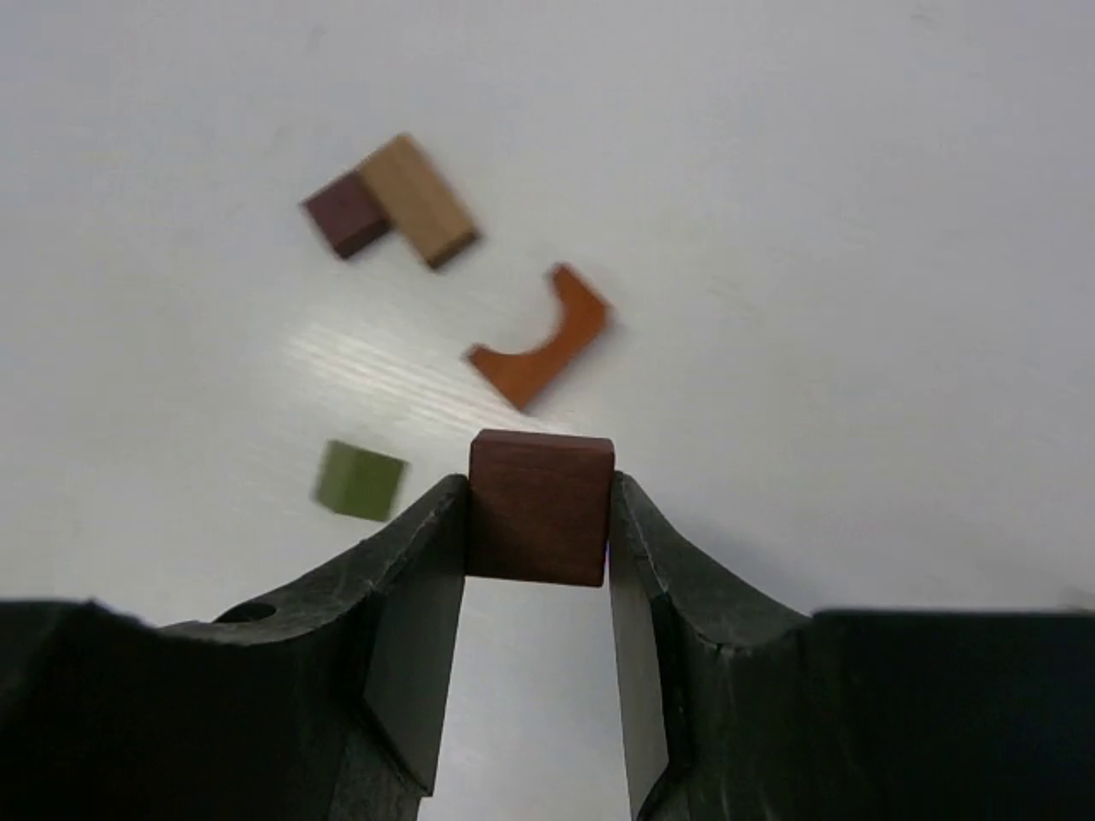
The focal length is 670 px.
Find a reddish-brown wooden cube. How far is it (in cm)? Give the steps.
Location: (539, 498)
Edge pixels: (532, 580), (544, 435)
Apparent span = √((544 - 532)² + (580 - 435)²) = 145 px
Real span ≈ 3.2 cm
Distance from the camera = focal length · real span / apparent span = 670 · 3.2 / 145 = 14.8 cm
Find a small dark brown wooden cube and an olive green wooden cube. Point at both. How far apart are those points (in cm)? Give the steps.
Small dark brown wooden cube: pixel (344, 216), depth ≈ 30.7 cm
Olive green wooden cube: pixel (360, 481), depth ≈ 29.5 cm
Difference across the image ≈ 12.1 cm
Depth difference = 30.7 - 29.5 = 1.2 cm
Distance = √(difference across the image² + depth difference²) = √(12.1² + 1.2²) = 12.2 cm
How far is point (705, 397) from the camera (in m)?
0.303
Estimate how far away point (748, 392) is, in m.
0.302
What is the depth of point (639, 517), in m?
0.114
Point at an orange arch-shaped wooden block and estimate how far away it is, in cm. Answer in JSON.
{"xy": [562, 354], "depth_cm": 28.1}
